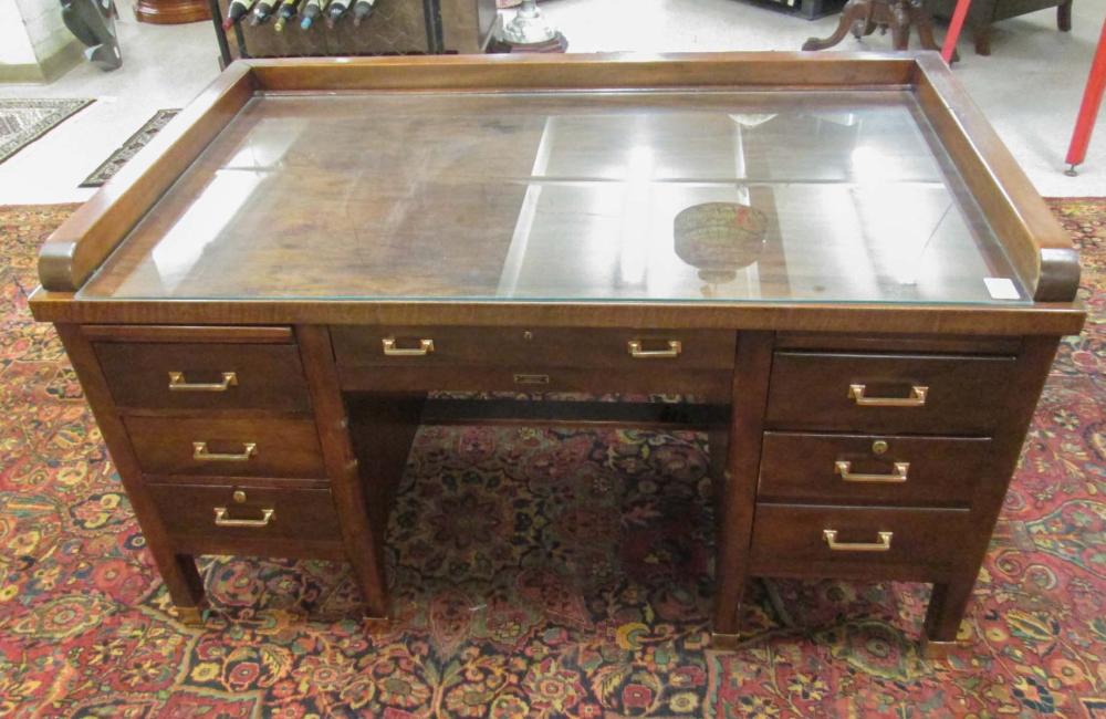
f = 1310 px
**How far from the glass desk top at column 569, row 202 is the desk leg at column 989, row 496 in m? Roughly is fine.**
Approx. 0.8 m

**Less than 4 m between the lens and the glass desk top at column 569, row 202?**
Yes

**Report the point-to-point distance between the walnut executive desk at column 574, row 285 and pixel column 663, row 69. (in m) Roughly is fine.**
Approx. 0.7 m

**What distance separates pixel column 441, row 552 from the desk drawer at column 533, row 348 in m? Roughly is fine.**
Approx. 0.7 m

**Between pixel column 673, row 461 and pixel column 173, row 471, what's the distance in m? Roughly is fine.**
Approx. 1.1 m

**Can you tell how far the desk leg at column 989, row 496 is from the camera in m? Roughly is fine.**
Approx. 2.1 m

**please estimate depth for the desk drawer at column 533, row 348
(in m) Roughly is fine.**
Approx. 2.0 m

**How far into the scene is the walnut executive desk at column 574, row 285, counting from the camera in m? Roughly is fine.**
Approx. 2.0 m

